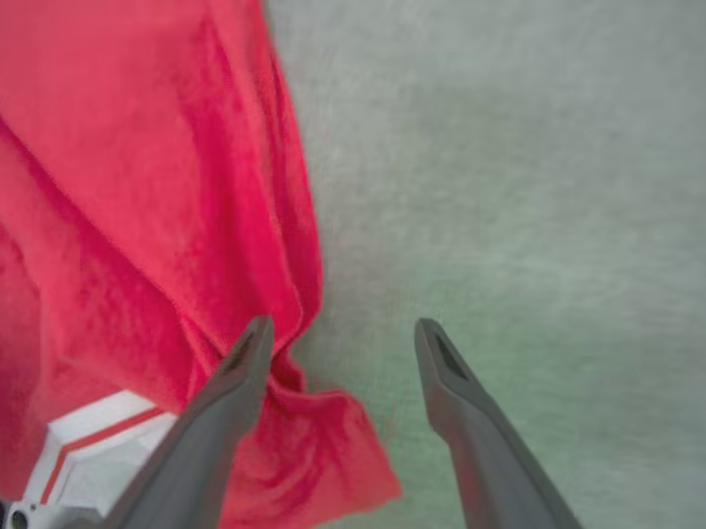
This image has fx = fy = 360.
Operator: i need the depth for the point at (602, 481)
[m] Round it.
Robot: Around 0.13 m.
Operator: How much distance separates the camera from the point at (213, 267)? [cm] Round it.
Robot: Around 13 cm.
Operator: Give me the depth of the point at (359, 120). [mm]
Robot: I'd say 138 mm.
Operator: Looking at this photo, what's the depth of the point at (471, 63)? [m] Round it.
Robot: 0.14 m or so.
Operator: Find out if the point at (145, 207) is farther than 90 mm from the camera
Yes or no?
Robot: yes
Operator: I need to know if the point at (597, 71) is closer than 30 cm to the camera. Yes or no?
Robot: yes
